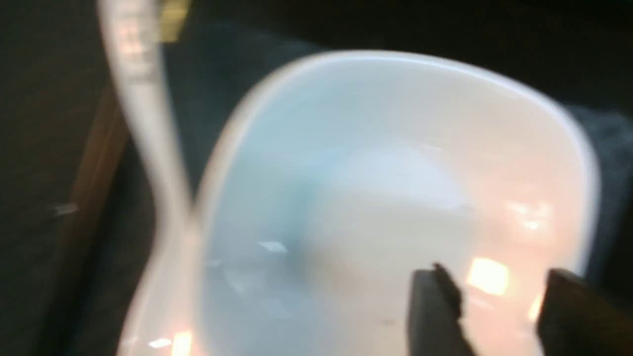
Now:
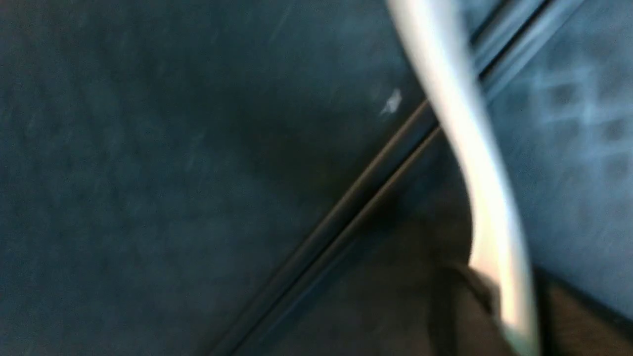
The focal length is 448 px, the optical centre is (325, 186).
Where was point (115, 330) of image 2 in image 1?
out of view
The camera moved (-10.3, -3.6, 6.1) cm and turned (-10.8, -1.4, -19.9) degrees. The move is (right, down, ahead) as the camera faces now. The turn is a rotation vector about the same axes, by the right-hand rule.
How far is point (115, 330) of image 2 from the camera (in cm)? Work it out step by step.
Match in image 1: out of view, so can't triangulate
Depth by eye ≈ 15.6 cm
